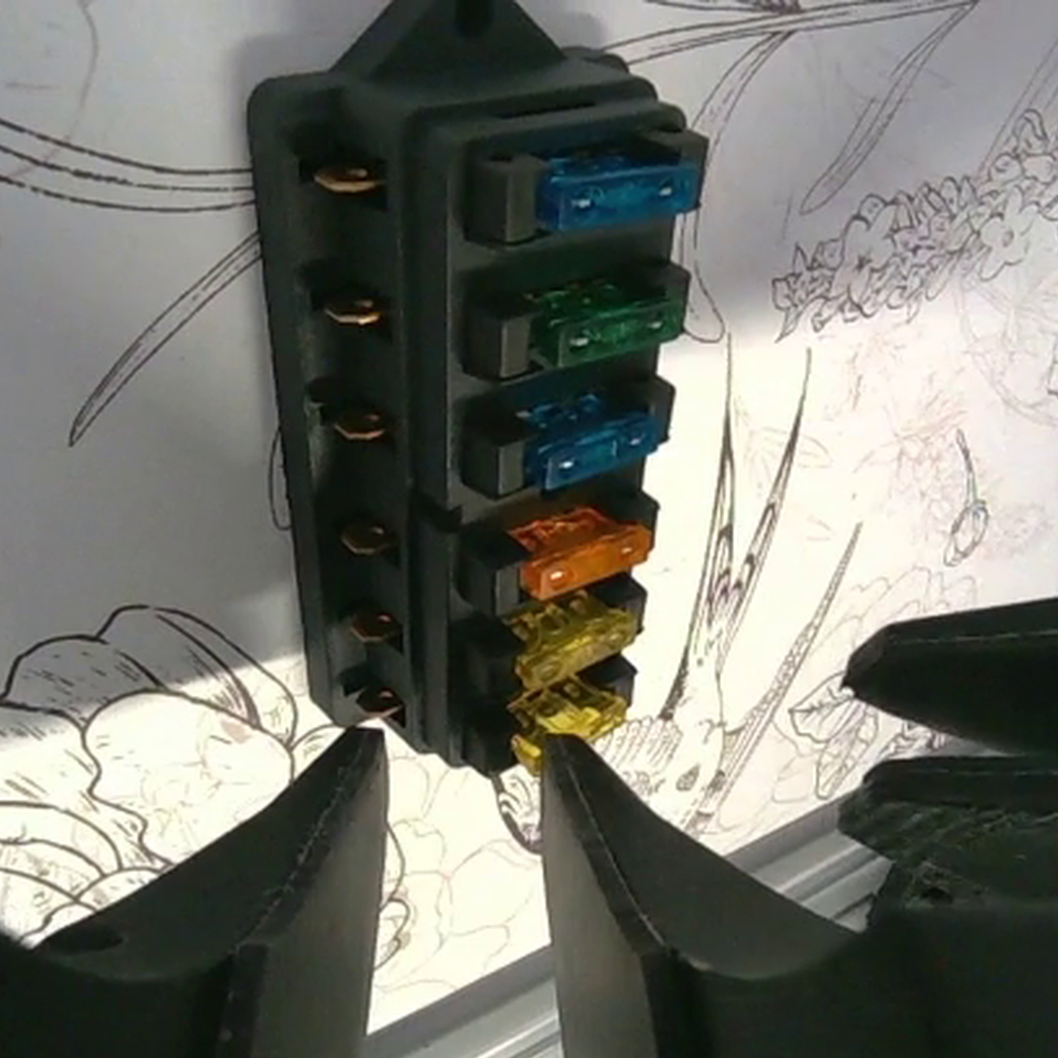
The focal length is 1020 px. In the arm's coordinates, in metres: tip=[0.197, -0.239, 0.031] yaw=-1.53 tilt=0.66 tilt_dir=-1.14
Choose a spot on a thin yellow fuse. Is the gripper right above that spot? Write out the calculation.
Thin yellow fuse: pixel (565, 635)
Spot straight below the gripper: (416, 737)
Error right in the image ≈ 0.020 m
Error up in the image ≈ 0.017 m
Image right, in the arm's axes = (cos(yaw), sin(yaw)) = (cos(-1.53), sin(-1.53)) = (0.041, -0.999)
Image up, in the arm's axes = (-sin(yaw), cos(yaw)) = (0.999, 0.041)
Move = error right × image right + error up × image up = 0.020 × (0.041, -0.999) + 0.017 × (0.999, 0.041) = (0.018, -0.019) m
Target = tip + move = (0.197, -0.239) + (0.018, -0.019) = (0.215, -0.258) m
Length of the move = √(0.018² + (-0.019)²) = 0.026 m
Lined up (within 0.02 m)? 0.026 ≥ 0.02, so no
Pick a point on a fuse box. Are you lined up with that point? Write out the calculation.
Fuse box: pixel (479, 183)
Spot straight below the gripper: (416, 737)
Error right in the image ≈ 0.008 m
Error up in the image ≈ 0.079 m
Image right, in the arm's axes = (cos(yaw), sin(yaw)) = (cos(-1.53), sin(-1.53)) = (0.041, -0.999)
Image up, in the arm's axes = (-sin(yaw), cos(yaw)) = (0.999, 0.041)
Move = error right × image right + error up × image up = 0.008 × (0.041, -0.999) + 0.079 × (0.999, 0.041) = (0.079, -0.005) m
Target = tip + move = (0.197, -0.239) + (0.079, -0.005) = (0.276, -0.244) m
Length of the move = √(0.079² + (-0.005)²) = 0.079 m
Lined up (within 0.02 m)? 0.079 ≥ 0.02, so no
